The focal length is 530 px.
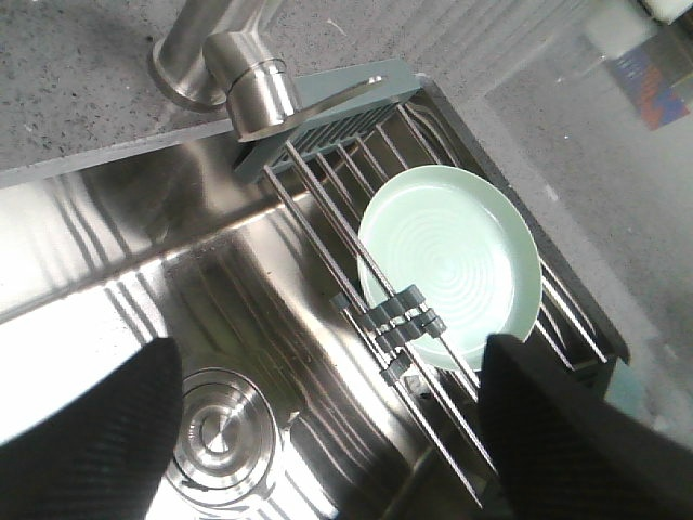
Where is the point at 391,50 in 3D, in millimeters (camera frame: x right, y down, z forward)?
(56, -186, 533)

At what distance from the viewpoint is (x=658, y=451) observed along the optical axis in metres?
0.074

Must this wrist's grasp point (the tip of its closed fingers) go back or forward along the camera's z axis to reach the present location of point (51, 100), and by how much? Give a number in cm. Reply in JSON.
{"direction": "forward", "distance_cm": 15.9}

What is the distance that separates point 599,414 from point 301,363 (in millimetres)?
463

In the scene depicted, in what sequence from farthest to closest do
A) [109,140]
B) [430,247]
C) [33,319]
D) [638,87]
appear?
1. [638,87]
2. [430,247]
3. [33,319]
4. [109,140]

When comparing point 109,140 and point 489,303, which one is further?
point 489,303

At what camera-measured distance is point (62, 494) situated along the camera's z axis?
6.7 cm

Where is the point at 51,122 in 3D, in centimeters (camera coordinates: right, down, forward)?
(-14.3, -5.8, 27.3)

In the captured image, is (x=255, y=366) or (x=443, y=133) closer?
(x=255, y=366)

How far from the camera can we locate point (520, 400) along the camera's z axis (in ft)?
0.326

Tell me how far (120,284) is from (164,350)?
0.378m

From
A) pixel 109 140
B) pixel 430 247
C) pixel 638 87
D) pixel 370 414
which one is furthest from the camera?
pixel 638 87

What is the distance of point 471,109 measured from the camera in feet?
1.898

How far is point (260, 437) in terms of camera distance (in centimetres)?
48.0

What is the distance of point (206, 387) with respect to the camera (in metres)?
0.464

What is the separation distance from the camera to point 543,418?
0.091 metres

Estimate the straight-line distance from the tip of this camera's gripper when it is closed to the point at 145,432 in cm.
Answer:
4.2

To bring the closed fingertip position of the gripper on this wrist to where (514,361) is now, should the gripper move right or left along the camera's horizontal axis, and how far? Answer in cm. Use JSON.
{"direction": "right", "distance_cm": 3.4}

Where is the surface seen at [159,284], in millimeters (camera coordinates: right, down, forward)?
(-155, 41, 476)

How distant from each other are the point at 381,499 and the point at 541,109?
0.510 m

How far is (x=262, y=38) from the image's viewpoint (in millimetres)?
298

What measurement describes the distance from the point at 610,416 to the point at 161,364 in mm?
78

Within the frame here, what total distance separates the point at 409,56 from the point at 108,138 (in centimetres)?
35.3

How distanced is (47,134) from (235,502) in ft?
1.075

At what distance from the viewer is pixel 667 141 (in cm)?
104.2

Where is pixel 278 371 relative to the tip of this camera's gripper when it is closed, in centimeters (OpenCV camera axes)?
(-5.4, 9.7, 39.4)

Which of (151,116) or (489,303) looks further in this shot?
(489,303)
